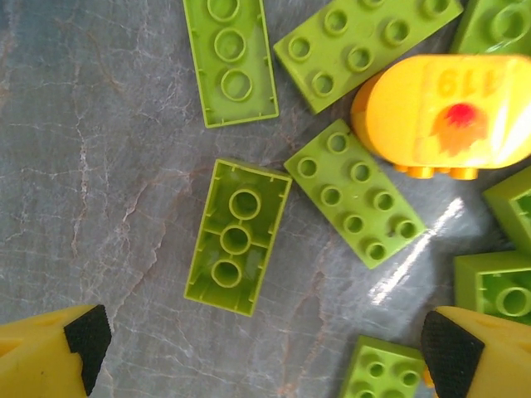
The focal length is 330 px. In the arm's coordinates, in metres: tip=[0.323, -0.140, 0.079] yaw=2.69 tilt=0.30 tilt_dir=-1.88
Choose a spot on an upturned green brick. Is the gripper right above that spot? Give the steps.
Upturned green brick: pixel (238, 236)
Going straight down, the gripper lands at: (271, 264)
Error right in the picture ≈ -0.015 m
Error up in the picture ≈ 0.010 m
Picture right, in the arm's axes = (cos(yaw), sin(yaw)) = (cos(2.69), sin(2.69)) = (-0.900, 0.436)
Picture up, in the arm's axes = (-sin(yaw), cos(yaw)) = (-0.436, -0.900)
Move = error right × picture right + error up × picture up = -0.015 × (-0.900, 0.436) + 0.010 × (-0.436, -0.900) = (0.009, -0.016) m
New position = tip + move = (0.323, -0.140) + (0.009, -0.016) = (0.332, -0.156) m
Length of the move = √(0.009² + (-0.016)²) = 0.018 m
Lined up (within 0.02 m)? 0.018 < 0.02, so yes
